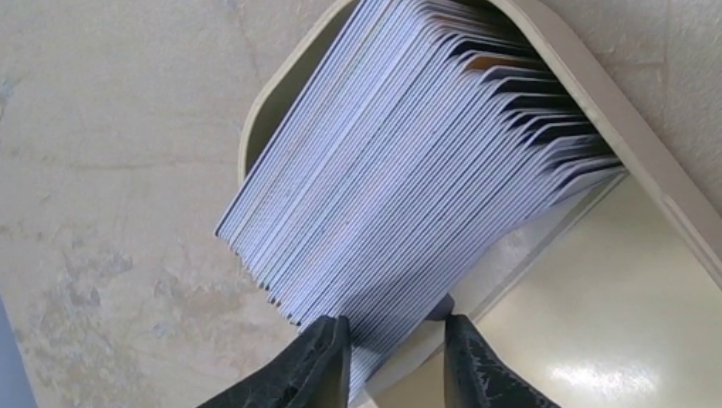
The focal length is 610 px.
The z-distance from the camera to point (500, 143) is 118 mm.
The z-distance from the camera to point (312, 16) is 205 mm.
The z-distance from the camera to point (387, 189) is 134 mm.
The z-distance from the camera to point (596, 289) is 171 mm.
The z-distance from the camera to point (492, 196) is 121 mm.
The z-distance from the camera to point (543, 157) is 115 mm.
